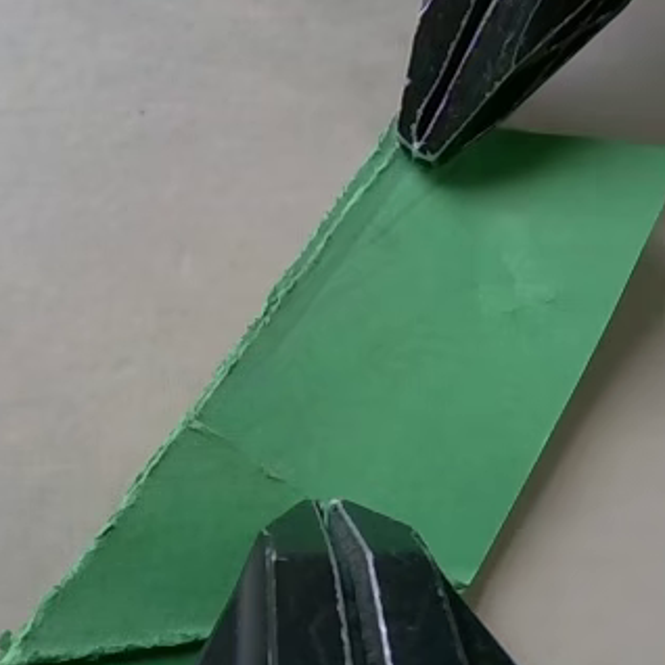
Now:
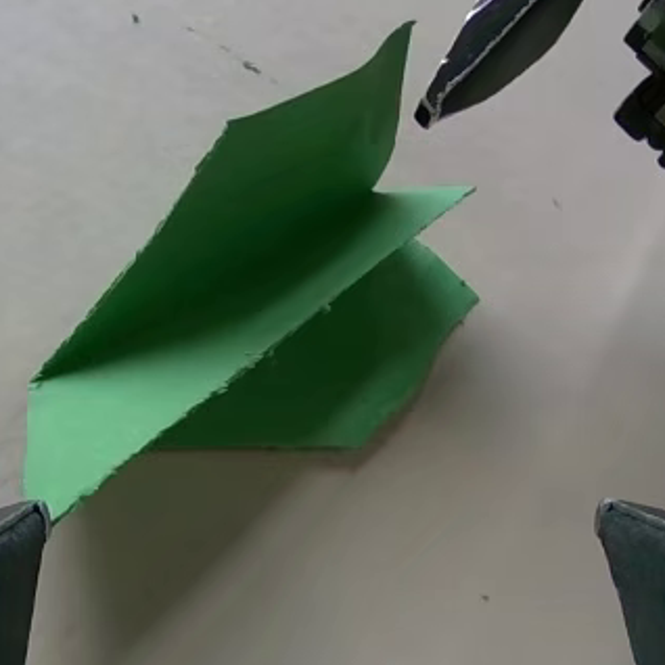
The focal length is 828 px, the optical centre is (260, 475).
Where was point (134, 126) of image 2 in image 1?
[46, 120]
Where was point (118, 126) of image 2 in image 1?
[21, 131]
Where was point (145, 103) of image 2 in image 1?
[48, 76]
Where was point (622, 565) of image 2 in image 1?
on the gripper
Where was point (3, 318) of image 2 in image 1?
out of view
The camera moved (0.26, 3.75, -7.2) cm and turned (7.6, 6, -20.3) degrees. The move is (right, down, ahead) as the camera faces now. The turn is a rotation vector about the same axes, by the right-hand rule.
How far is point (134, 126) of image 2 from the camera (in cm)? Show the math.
Same point in image 1: (46, 120)
Lens distortion: small
With the camera's turn undone = (46, 120) rotated by (-7.6, -6, 20.3) degrees = (82, 170)
Parallax in x = 82 - 134 = -52 px
Pixels from centre = 82 - 260 = -178 px
Depth = (focal length · move right - pixels from centre · move ahead) / parallax = (828 · 0.26 - (-178) · (-7.2)) / (-52) = (215.28 - 1281.6) / (-52) = -1066.32 / (-52) = 20.5 cm
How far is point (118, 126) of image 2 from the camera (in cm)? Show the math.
Same point in image 1: (21, 131)
Lens distortion: small
With the camera's turn undone = (21, 131) rotated by (-7.6, -6, 20.3) degrees = (55, 170)
Parallax in x = 55 - 118 = -63 px
Pixels from centre = 55 - 260 = -205 px
Depth = (focal length · move right - pixels from centre · move ahead) / parallax = (828 · 0.26 - (-205) · (-7.2)) / (-63) = (215.28 - 1476) / (-63) = -1260.72 / (-63) = 20.0 cm
